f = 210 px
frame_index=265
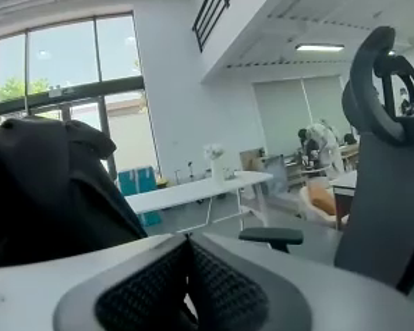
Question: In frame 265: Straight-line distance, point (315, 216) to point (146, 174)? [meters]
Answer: 2.22 metres

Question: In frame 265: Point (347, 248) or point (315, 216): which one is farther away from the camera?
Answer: point (315, 216)

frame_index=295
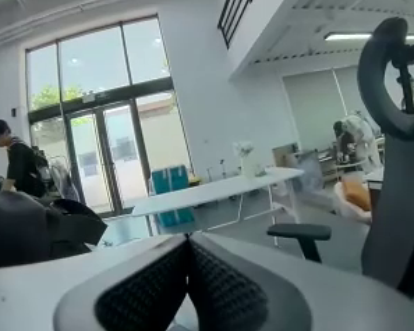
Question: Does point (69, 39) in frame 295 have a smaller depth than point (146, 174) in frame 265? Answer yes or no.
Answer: no

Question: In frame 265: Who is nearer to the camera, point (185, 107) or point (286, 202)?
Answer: point (286, 202)

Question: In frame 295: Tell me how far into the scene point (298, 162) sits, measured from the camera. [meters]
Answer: 3.59 metres

